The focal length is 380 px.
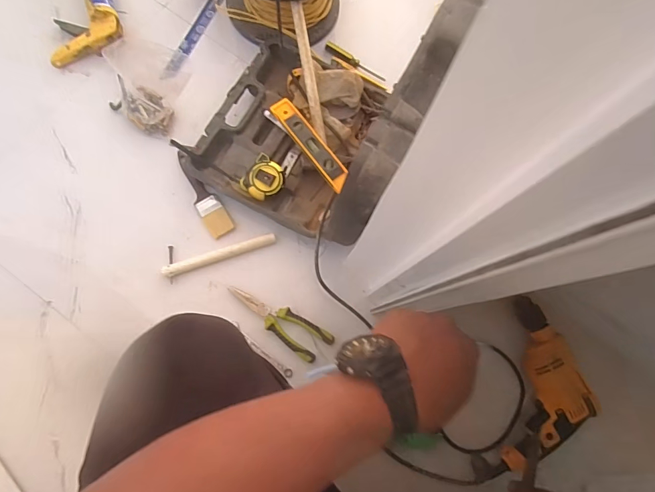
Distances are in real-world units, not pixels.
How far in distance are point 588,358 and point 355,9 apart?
92.3 cm

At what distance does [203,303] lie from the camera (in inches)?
26.79

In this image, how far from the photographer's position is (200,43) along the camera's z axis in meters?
0.840

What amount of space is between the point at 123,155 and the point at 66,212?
0.149 metres

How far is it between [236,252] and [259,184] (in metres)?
0.130

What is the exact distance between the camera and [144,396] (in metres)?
0.301

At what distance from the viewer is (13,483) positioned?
0.588 metres

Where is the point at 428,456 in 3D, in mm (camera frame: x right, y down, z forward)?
(180, 373, 672)

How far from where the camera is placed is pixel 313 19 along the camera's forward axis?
849 millimetres

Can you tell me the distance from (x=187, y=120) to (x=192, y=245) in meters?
0.272

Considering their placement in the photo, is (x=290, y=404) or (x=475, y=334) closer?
(x=290, y=404)

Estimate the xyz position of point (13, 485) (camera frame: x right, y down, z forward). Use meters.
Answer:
(-0.487, 0.372, 0.586)

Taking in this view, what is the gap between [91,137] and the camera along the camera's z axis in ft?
2.470

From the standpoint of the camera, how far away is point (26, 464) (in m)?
0.616

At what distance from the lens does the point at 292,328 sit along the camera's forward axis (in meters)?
0.667

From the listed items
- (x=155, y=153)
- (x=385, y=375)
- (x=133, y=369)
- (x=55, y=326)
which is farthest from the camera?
(x=155, y=153)

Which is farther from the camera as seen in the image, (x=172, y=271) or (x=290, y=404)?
(x=172, y=271)

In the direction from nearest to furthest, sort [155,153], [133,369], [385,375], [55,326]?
[385,375] → [133,369] → [55,326] → [155,153]

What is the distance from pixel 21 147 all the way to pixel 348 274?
696mm

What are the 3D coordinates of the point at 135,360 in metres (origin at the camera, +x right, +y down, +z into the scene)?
(-0.158, 0.095, 0.311)

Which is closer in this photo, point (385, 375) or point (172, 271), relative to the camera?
point (385, 375)

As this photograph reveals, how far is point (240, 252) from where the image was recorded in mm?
691

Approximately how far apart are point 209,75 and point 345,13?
0.369 m
